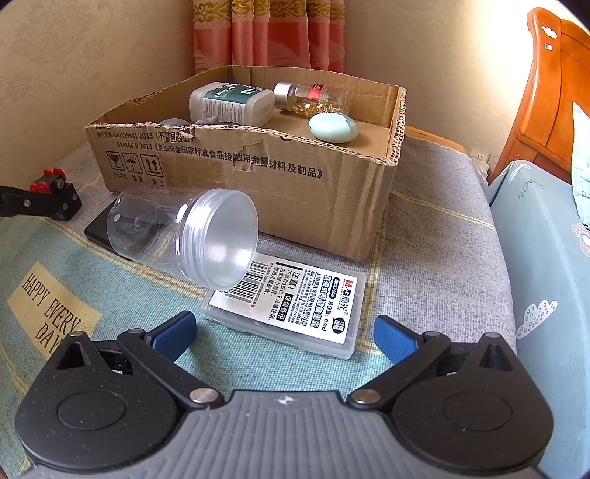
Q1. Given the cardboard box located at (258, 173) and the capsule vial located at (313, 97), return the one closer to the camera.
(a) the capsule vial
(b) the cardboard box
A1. b

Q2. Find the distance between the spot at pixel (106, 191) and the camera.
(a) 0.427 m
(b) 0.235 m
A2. b

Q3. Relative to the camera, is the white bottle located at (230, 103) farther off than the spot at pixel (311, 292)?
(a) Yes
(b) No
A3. a

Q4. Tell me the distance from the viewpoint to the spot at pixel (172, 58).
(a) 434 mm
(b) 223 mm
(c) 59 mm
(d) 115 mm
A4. a

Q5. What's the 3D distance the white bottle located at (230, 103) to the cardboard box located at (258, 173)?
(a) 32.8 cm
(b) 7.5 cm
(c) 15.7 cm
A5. c

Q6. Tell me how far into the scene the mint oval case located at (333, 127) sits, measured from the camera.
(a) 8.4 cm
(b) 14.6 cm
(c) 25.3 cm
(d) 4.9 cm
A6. c

